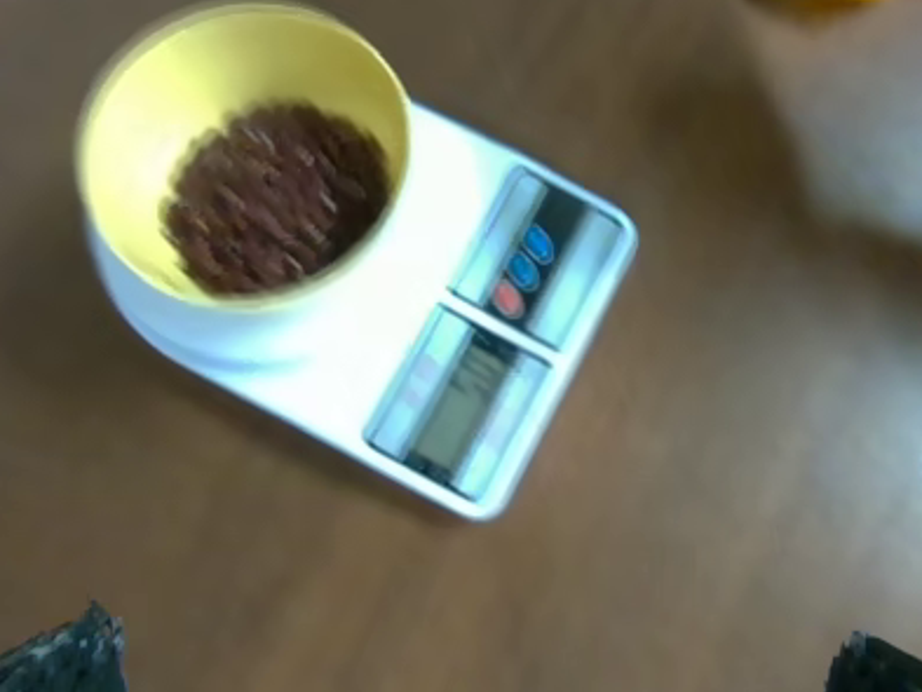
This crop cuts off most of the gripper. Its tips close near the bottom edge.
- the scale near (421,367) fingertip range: 0.231 m
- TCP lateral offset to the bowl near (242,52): left 0.097 m
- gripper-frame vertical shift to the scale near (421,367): down 0.055 m
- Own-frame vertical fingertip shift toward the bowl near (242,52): up
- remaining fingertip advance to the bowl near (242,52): 0.259 m
